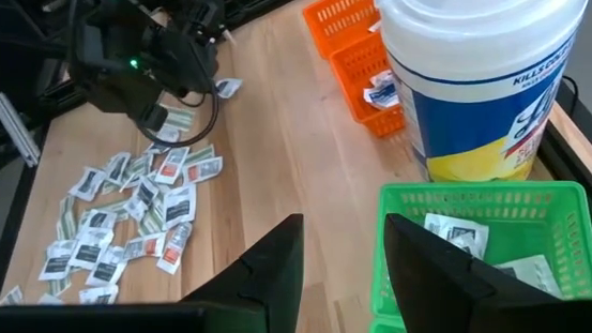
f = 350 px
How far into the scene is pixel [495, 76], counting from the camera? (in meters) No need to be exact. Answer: Maybe 0.17 meters.
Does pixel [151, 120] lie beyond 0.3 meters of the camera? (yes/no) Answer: yes
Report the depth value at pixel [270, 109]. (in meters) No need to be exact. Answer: Maybe 0.49 meters.
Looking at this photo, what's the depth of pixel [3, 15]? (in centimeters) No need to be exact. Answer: Close to 58 centimeters.
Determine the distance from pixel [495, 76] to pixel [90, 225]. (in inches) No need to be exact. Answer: Around 21 inches, point to point.
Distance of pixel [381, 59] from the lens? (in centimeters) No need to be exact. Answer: The depth is 42 centimeters.
